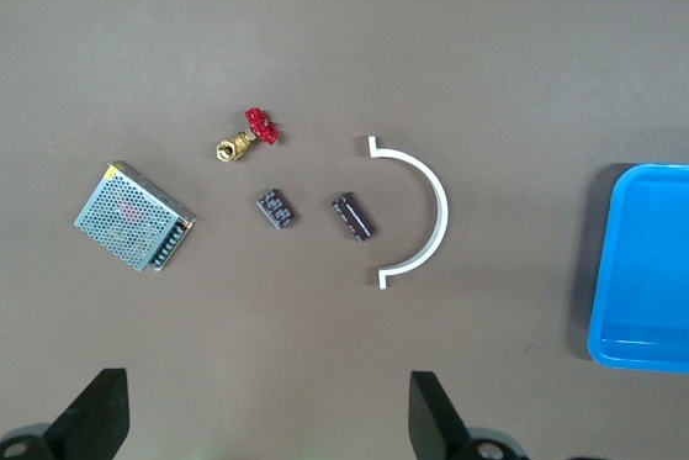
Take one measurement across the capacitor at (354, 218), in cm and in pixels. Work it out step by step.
Real span ≈ 6.6 cm
Edge pixels: (339, 195), (367, 239)
Apparent span = √((367 - 339)² + (239 - 195)²) = 52 px
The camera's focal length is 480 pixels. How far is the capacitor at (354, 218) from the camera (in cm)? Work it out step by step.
Depth = focal length × real span / apparent span = 480 × 6.6 / 52 = 60.9 cm
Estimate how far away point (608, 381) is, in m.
0.649
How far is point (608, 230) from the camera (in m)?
0.577
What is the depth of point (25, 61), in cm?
62.8
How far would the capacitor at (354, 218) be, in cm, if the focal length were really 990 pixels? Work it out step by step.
Depth = focal length × real span / apparent span = 990 × 6.6 / 52 = 125.7 cm
